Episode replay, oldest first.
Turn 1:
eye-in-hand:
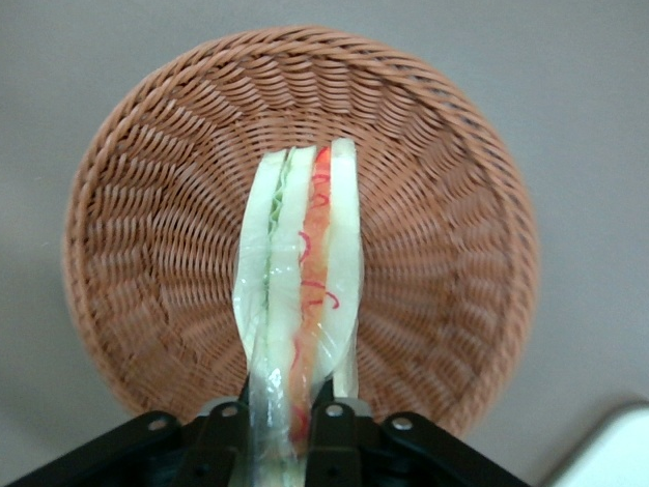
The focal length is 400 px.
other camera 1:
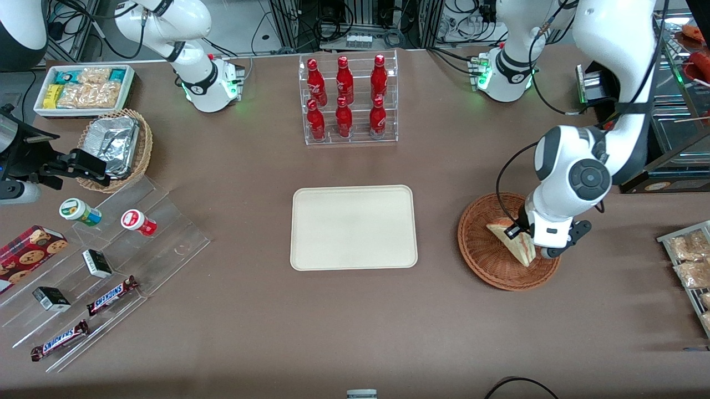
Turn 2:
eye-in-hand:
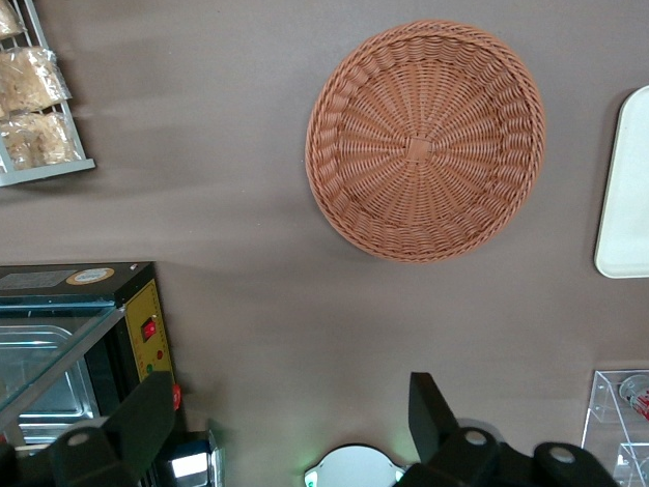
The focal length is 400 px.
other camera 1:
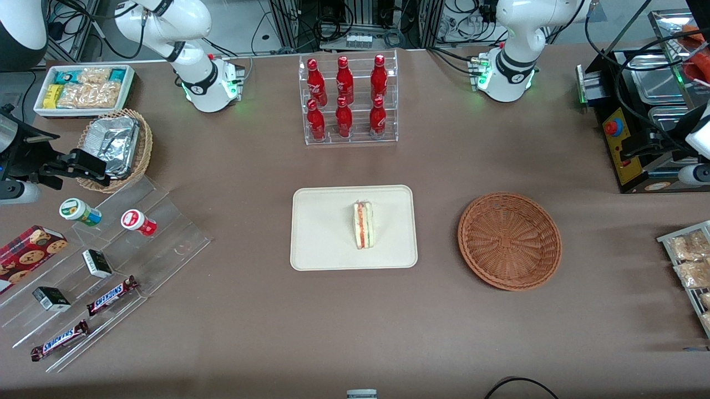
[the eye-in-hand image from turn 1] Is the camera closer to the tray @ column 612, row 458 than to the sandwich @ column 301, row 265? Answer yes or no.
No
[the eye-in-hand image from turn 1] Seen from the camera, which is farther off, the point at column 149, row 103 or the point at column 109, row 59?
The point at column 109, row 59
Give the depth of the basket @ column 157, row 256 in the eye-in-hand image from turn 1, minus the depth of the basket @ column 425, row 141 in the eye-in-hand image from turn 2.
-23.7 cm
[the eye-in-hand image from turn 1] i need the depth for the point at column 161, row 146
25.9 cm
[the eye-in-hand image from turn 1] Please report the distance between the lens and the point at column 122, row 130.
23.6 cm
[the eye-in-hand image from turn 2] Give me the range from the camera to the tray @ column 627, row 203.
56.4 cm
